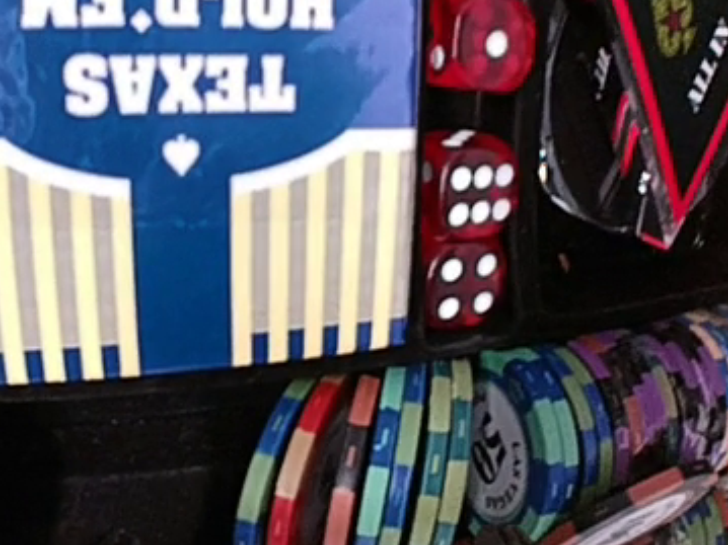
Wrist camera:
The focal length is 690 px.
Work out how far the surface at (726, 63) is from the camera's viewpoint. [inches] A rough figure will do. 5 in
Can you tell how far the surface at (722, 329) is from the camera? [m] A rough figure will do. 0.14 m
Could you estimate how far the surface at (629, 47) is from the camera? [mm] 106 mm
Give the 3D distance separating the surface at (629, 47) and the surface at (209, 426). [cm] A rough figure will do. 10 cm
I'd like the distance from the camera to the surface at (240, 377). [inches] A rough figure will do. 4 in
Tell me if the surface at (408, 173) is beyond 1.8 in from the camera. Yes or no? Yes
